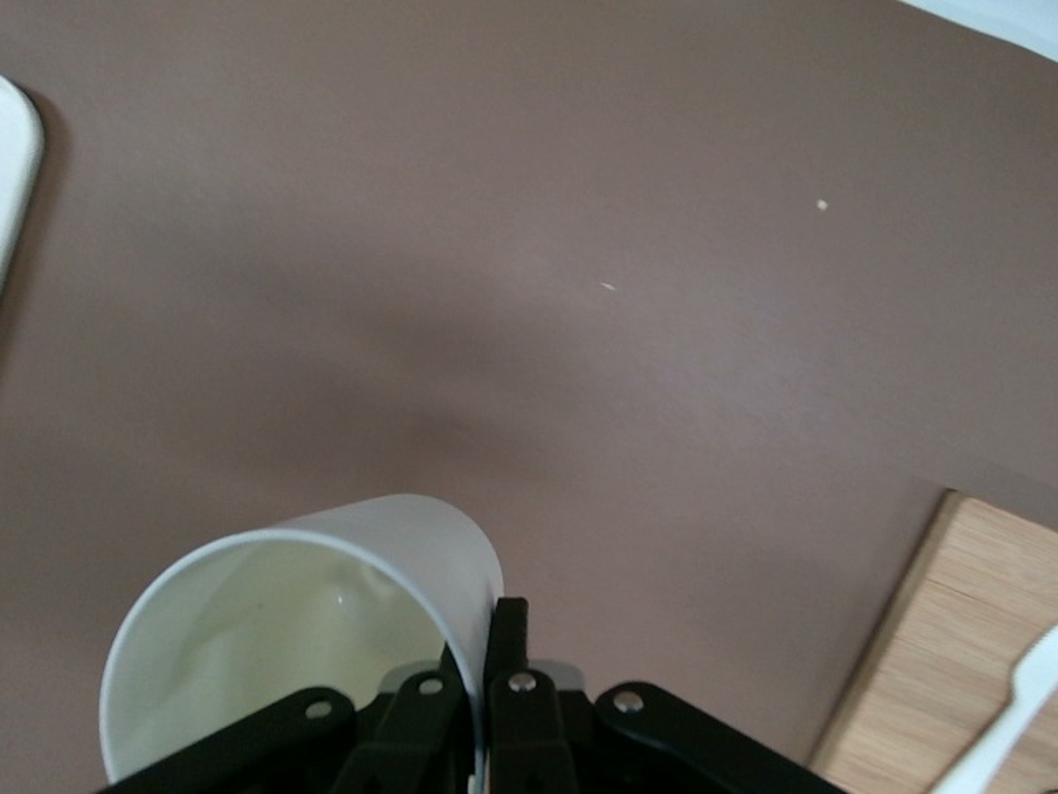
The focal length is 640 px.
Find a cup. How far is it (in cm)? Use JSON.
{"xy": [339, 596], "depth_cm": 19.5}
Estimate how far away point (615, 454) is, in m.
0.368
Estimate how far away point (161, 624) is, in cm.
13.2
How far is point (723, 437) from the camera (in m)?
0.363
